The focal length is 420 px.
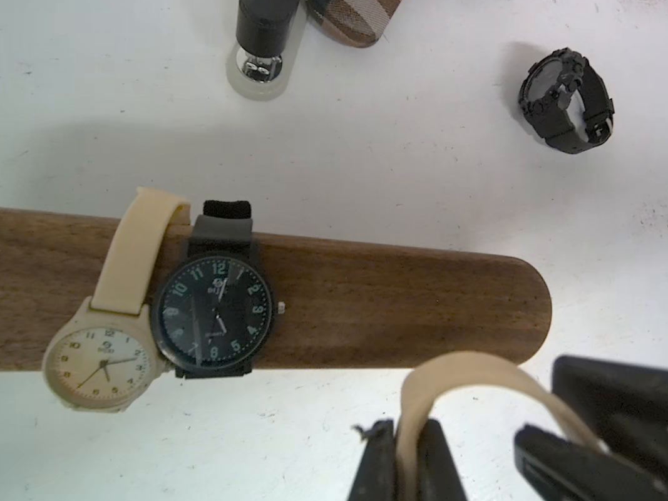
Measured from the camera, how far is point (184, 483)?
0.232m

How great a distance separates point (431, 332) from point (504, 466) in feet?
0.448

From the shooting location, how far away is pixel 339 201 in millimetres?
272

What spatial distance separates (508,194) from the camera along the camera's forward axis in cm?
29.8

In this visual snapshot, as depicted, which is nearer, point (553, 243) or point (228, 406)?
point (228, 406)

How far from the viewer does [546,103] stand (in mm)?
279

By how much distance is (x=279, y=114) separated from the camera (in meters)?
0.275

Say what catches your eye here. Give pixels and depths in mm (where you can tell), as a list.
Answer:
- black watch (214, 310): 160 mm
- white table (10, 28): 256 mm
- stand (366, 300): 177 mm
- beige watch (101, 359): 156 mm
- held watch (469, 369)

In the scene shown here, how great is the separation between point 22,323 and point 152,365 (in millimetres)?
41

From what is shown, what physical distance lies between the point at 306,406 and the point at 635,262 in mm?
276

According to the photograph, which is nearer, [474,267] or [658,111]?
[474,267]

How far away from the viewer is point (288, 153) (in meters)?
0.272

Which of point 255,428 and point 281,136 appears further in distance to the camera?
point 281,136

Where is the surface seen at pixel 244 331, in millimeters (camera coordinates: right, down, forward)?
(-30, 26, 163)

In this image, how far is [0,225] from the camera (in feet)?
0.514

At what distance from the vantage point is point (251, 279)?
16.1cm

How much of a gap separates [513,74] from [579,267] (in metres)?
0.156

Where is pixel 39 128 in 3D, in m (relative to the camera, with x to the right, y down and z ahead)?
(-0.152, -0.062, 0.249)
